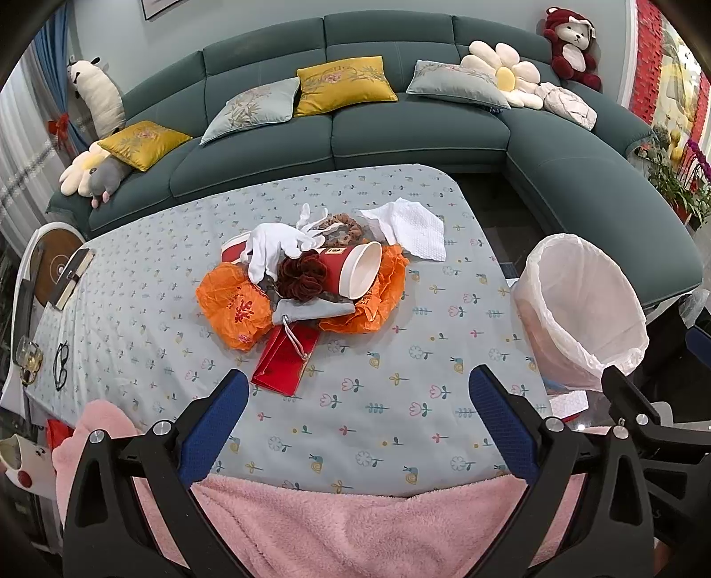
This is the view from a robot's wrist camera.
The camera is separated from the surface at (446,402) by 26.9 centimeters.
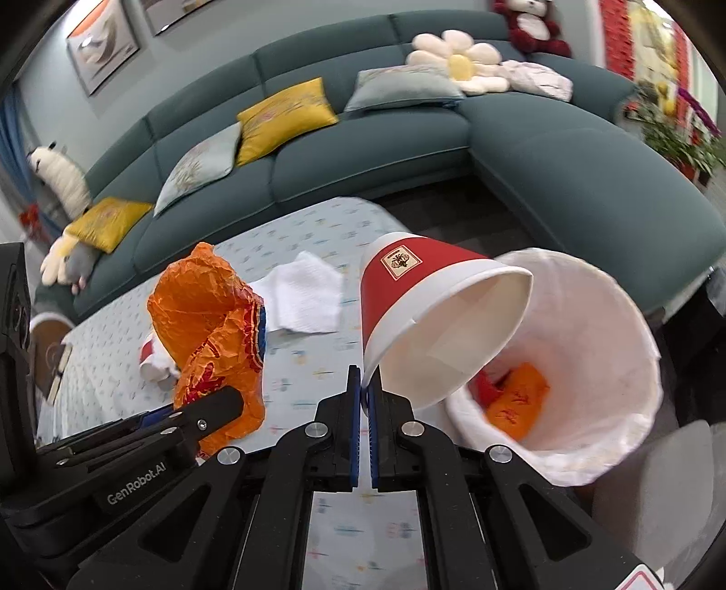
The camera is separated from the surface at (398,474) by 6.6 centimeters.
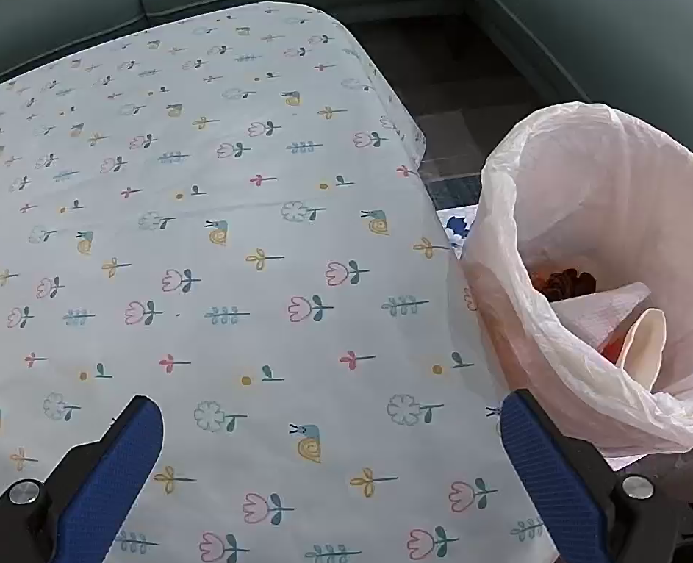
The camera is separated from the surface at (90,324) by 24.2 centimeters.
